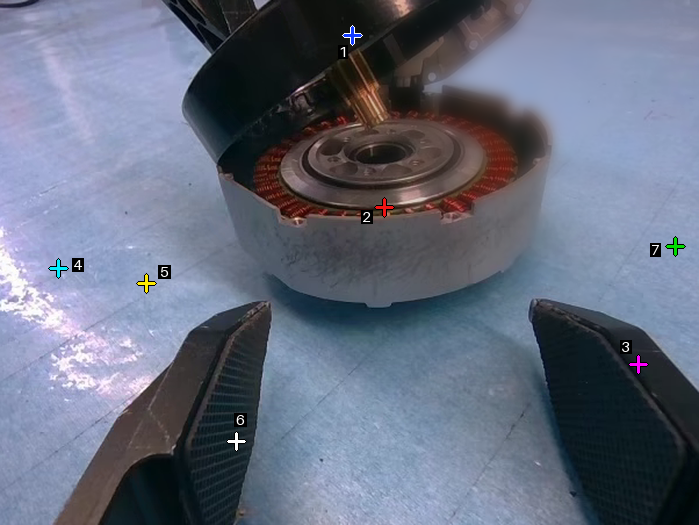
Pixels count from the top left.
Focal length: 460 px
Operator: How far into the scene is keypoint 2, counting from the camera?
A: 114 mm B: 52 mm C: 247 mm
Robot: A
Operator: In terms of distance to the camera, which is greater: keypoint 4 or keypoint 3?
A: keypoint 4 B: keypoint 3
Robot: A
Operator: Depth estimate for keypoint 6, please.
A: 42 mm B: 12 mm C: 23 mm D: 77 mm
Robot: D
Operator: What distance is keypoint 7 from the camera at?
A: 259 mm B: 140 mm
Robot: B
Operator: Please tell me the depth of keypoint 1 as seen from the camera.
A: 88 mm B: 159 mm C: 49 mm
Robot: A
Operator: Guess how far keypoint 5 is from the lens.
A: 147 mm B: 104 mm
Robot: A
